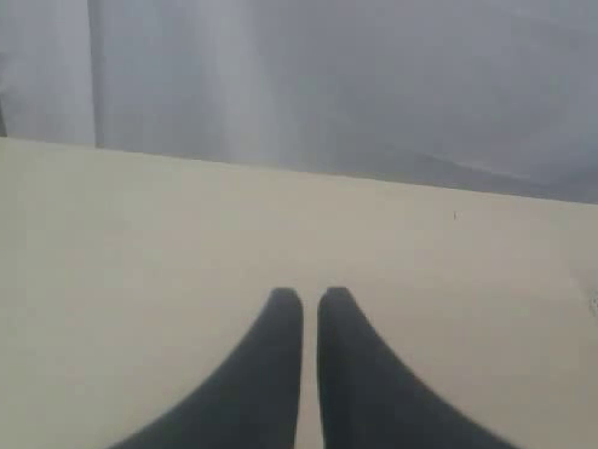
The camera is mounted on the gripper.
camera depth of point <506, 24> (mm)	674
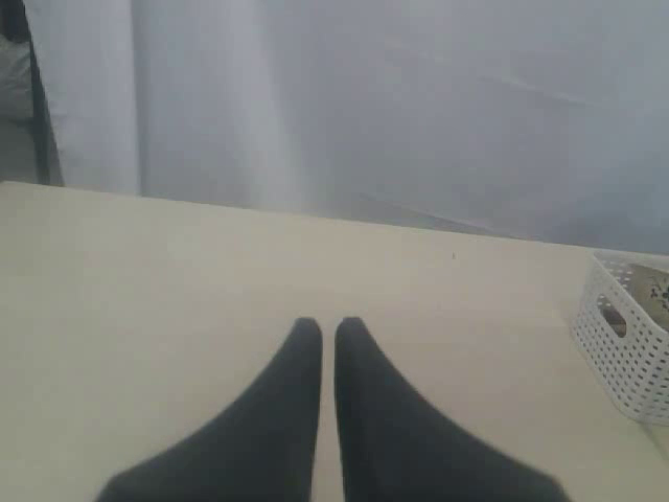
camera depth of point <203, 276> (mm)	541
